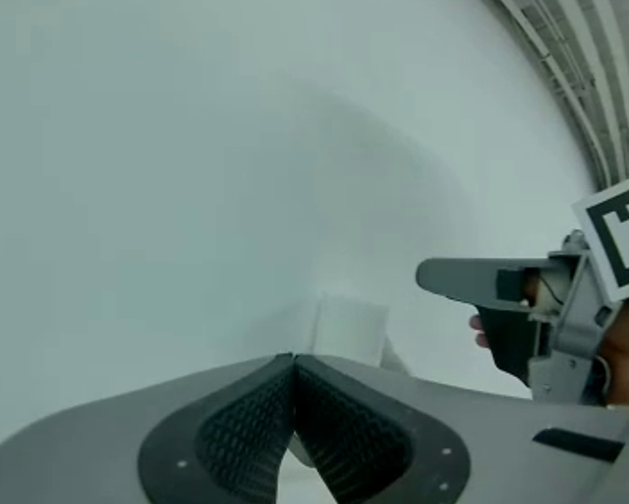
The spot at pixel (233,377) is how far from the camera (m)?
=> Roughly 0.089 metres
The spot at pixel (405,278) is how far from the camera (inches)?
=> Roughly 16.6 inches
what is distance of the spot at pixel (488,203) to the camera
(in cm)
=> Roughly 55.1 centimetres
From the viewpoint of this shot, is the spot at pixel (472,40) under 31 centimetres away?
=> No
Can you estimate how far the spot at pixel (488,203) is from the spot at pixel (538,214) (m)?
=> Roughly 0.343 metres
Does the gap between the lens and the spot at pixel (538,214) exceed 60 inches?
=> No
